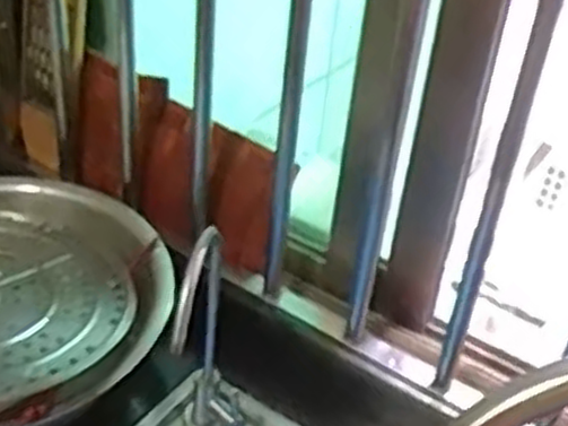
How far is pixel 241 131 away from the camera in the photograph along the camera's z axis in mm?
880

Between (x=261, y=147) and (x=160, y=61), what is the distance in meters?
0.137

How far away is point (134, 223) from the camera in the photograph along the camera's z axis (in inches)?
35.21

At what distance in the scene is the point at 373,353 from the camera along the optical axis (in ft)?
2.737

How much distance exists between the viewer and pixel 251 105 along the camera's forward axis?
86.2 cm

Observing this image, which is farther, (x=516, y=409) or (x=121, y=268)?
(x=121, y=268)

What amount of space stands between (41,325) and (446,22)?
17.36 inches

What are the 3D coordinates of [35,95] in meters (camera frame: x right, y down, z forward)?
(-0.283, -0.134, 0.977)

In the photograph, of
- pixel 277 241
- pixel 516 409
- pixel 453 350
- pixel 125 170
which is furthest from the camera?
pixel 125 170

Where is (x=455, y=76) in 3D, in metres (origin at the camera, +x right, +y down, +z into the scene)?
(0.155, -0.123, 0.767)

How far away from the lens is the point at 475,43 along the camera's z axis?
74.4 centimetres

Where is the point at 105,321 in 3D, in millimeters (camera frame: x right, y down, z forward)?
(-160, 97, 771)

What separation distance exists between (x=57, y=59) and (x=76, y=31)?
0.142ft

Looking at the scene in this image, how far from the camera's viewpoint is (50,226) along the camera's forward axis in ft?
2.948

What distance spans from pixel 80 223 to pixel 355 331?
12.20 inches

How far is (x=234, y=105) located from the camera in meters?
0.858

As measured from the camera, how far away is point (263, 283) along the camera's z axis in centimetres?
88.4

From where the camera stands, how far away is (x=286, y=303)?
89.4 cm

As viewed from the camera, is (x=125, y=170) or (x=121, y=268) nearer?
(x=121, y=268)

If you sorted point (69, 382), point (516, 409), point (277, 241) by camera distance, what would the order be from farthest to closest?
1. point (277, 241)
2. point (69, 382)
3. point (516, 409)

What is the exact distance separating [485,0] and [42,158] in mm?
574

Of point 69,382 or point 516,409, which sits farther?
point 69,382

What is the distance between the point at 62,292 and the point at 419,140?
364 millimetres
